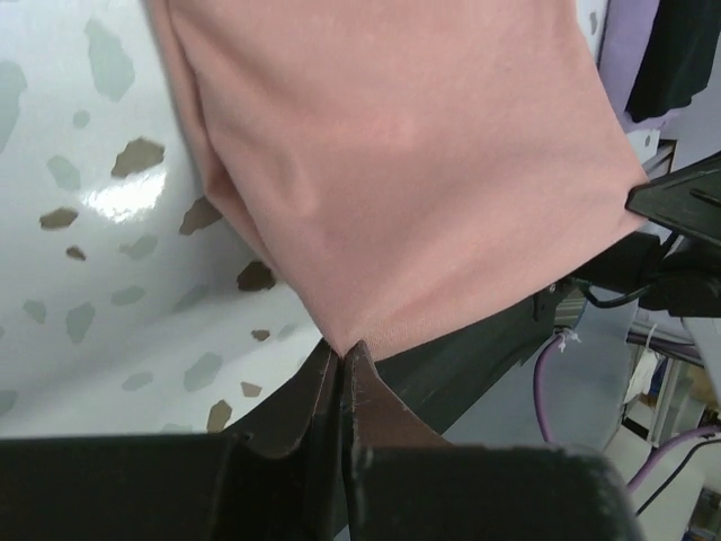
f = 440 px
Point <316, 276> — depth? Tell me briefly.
Estimated at 14.7 cm.
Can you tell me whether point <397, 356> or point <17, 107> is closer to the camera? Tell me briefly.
Looks like point <17, 107>.
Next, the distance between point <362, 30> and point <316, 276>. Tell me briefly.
11.2 cm
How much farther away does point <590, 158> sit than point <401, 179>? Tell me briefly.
I'd say 6.1 cm.
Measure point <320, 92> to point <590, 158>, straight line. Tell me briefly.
roughly 16.5 cm
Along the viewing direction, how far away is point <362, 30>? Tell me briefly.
It's about 18.6 cm away.
